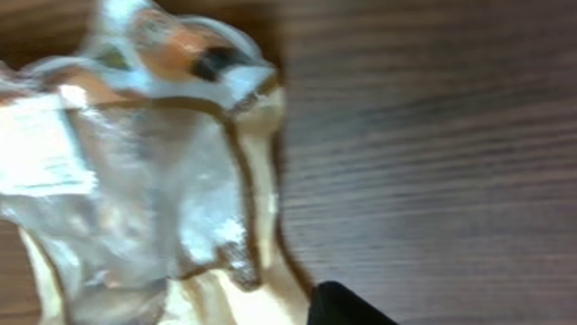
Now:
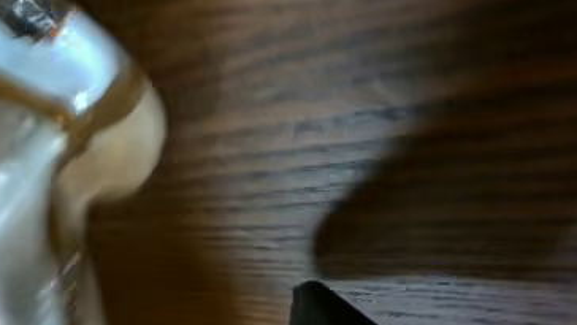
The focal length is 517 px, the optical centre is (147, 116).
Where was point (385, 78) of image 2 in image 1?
[377, 130]
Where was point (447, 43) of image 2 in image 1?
[402, 116]
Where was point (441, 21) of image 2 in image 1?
[399, 107]
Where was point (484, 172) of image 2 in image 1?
[417, 170]
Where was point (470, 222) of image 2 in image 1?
[412, 194]
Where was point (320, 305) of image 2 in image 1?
on the gripper
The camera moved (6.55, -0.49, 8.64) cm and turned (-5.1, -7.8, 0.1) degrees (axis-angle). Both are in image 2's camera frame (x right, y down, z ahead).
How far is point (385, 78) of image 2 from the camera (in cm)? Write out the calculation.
Same point in image 1: (377, 130)
Lens distortion: small
Without the rotation = (377, 130) rotated by (5.1, 7.8, -0.1) degrees = (468, 83)
Disparity in x = 468 − 385 = 83 px
Pixels from centre = 468 − 147 = 321 px
Depth = (focal length × move right − pixels from centre × move ahead) / disparity = (517 × 6.55 − 321 × 8.64) / 83 = (3386.35 − 2773.44) / 83 = 612.91 / 83 = 7.4 cm
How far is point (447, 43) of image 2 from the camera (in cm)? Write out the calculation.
Same point in image 1: (402, 116)
Lens distortion: small
Without the rotation = (402, 116) rotated by (5.1, 7.8, -0.1) degrees = (498, 67)
Disparity in x = 498 − 447 = 51 px
Pixels from centre = 498 − 147 = 351 px
Depth = (focal length × move right − pixels from centre × move ahead) / disparity = (517 × 6.55 − 351 × 8.64) / 51 = (3386.35 − 3032.64) / 51 = 353.71 / 51 = 6.9 cm
